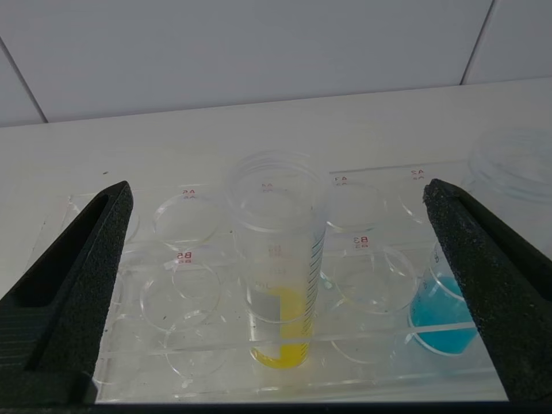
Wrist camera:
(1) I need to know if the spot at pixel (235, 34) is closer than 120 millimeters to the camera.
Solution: No.
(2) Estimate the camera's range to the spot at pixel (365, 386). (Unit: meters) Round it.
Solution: 0.19 meters, roughly.
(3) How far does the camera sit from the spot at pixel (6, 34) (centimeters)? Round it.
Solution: Roughly 28 centimeters from the viewpoint.
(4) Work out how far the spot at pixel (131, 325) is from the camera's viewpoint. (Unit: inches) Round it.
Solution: 8 inches from the camera.
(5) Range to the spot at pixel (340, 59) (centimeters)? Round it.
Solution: 33 centimeters or so.
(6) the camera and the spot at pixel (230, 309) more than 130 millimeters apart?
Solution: Yes.
